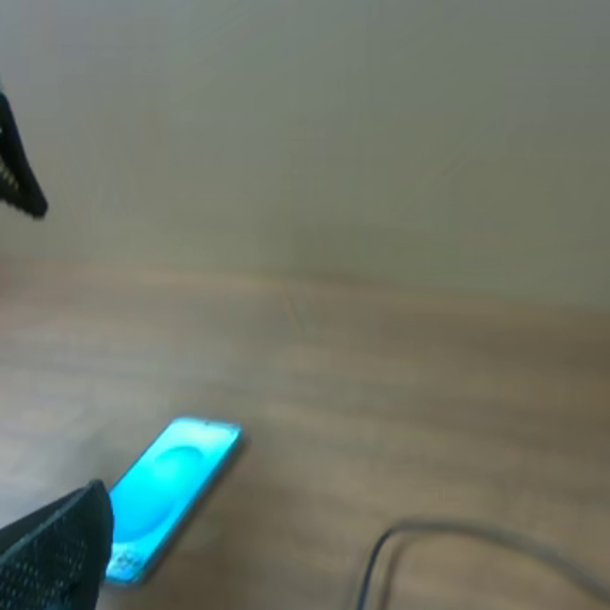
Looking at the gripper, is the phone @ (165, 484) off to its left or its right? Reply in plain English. I'm going with left.
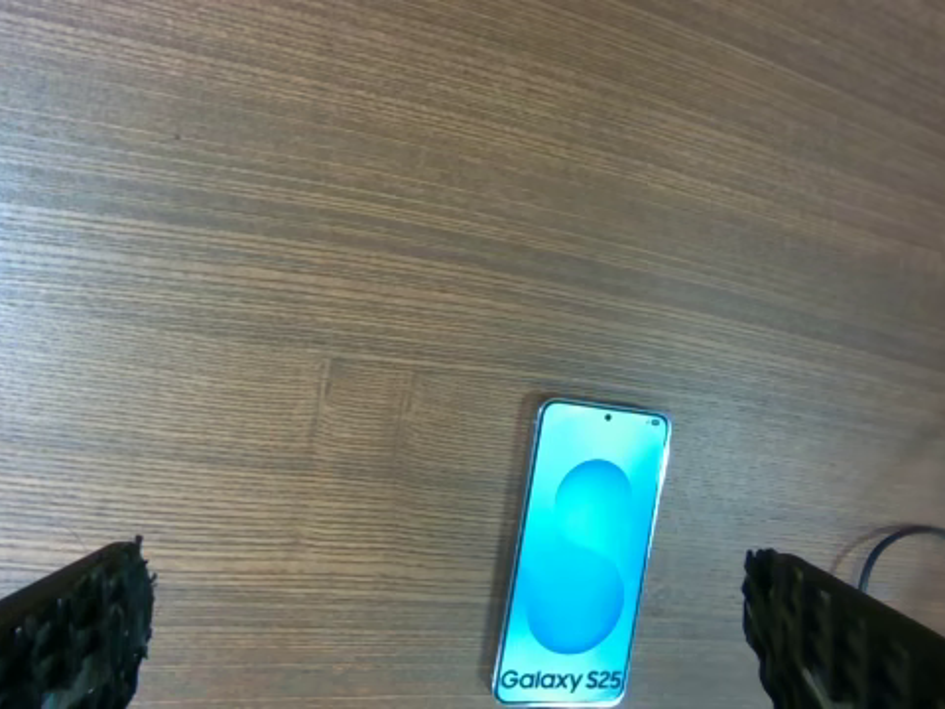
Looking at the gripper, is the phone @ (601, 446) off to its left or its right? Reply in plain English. I'm going with right.
